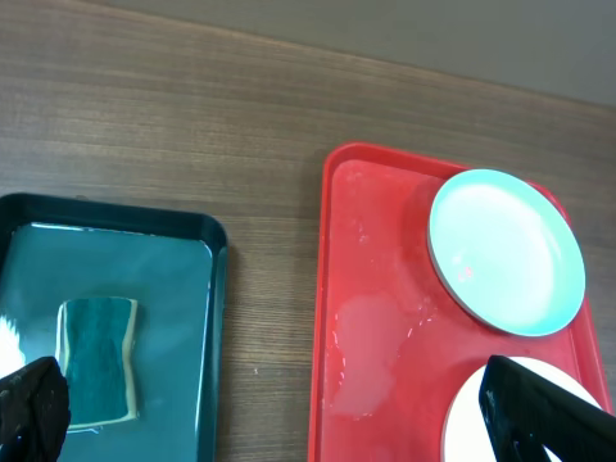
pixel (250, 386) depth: 33.9 cm
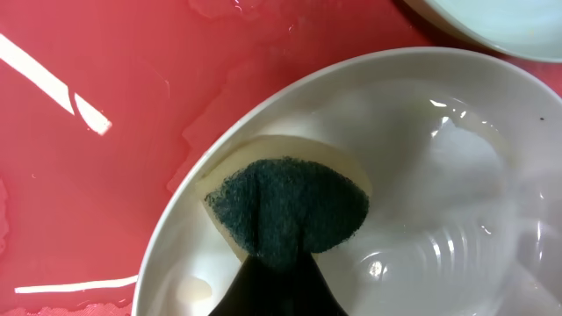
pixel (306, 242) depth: 8.1 cm
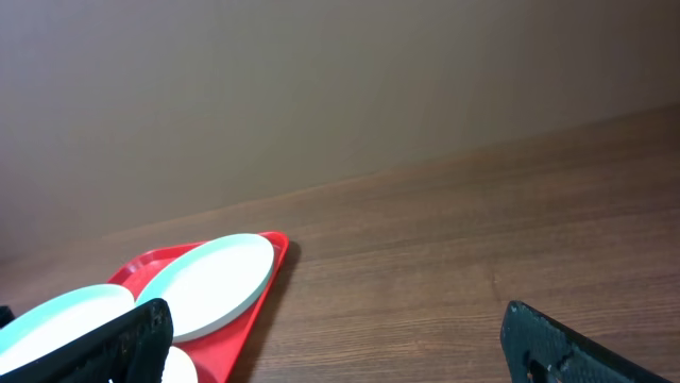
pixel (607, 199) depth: 37.5 cm
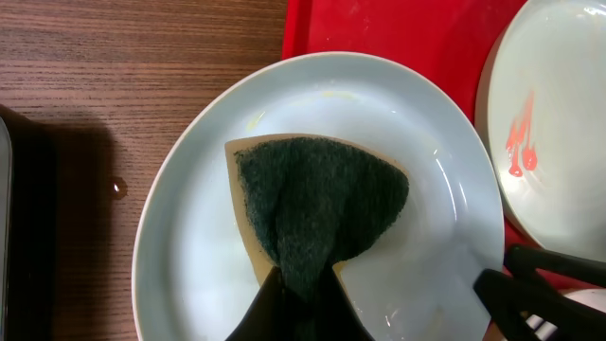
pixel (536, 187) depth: 19.7 cm
